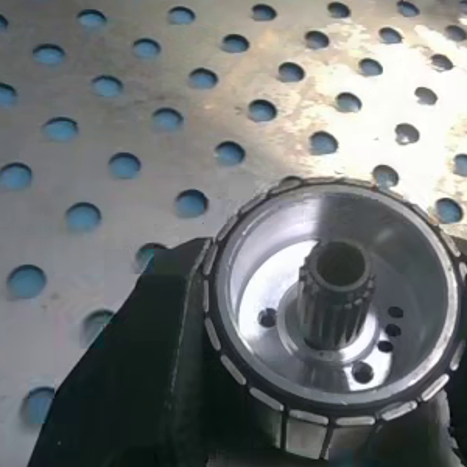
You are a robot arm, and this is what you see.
is the small shiny metal roller at (337,316) thinner than 0.8 inches across
Write 1 for yes and 0 for no.

0

